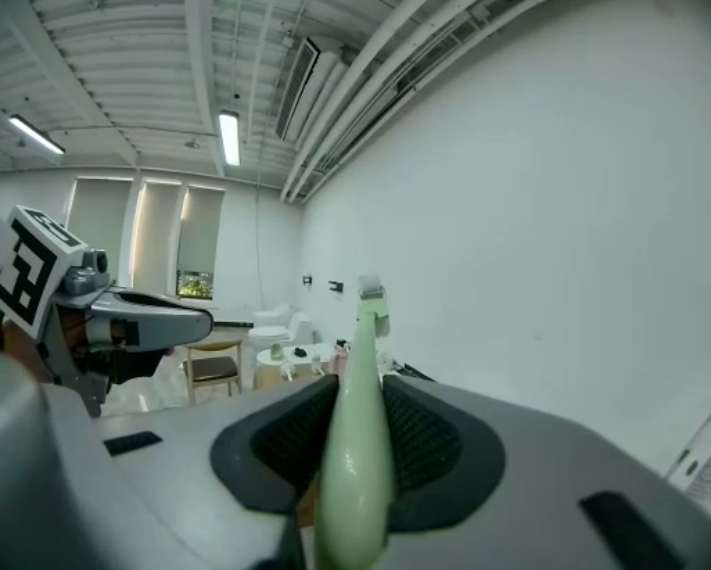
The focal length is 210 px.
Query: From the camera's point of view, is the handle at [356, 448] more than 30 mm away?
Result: Yes
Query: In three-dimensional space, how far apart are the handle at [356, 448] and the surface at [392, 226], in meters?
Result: Just about 1.47 m.
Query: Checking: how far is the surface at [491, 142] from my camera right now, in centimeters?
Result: The camera is 76 cm from the surface at [491, 142].
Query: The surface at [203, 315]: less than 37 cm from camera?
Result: Yes
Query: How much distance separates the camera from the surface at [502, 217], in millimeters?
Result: Estimated at 749 mm.
